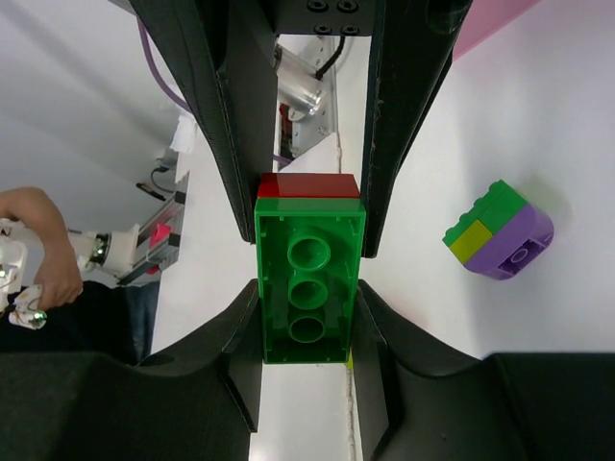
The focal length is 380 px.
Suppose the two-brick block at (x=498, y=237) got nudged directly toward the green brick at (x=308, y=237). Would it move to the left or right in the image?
left
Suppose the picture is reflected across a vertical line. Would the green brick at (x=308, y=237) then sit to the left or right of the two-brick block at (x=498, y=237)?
right
